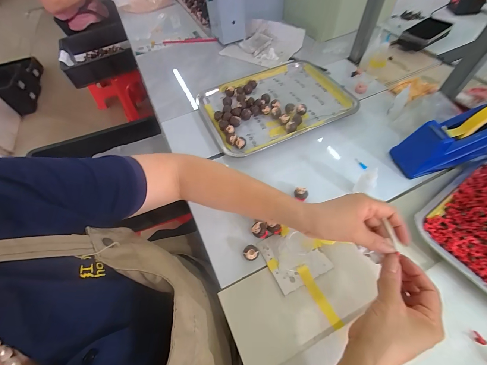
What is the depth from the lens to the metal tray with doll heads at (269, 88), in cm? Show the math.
Edge pixels: (211, 135), (339, 83)
Actual size across the line of sight: about 35.0 cm
Apparent size = sqrt((339 - 211)^2 + (135 - 83)^2) = 138 px
Focal length: about 220 px
Distance = focal length * actual size / apparent size = 220 * 35.0 / 138 = 55.8 cm
